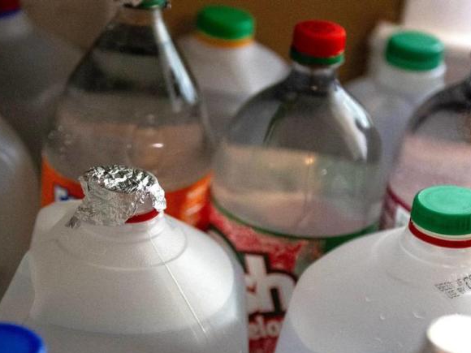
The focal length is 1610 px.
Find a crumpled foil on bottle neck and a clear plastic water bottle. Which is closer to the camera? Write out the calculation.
Crumpled foil on bottle neck: pixel (117, 195), depth ≈ 79.9 cm
Clear plastic water bottle: pixel (295, 182), depth ≈ 101.9 cm
Depths: 79.9 < 101.9
Closer to the camera: crumpled foil on bottle neck
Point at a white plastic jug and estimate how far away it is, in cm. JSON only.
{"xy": [399, 310], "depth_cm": 83.0}
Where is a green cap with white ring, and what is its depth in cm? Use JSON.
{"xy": [450, 210], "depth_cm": 81.5}
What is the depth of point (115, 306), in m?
0.806
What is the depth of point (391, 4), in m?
1.139
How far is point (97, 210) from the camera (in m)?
0.803
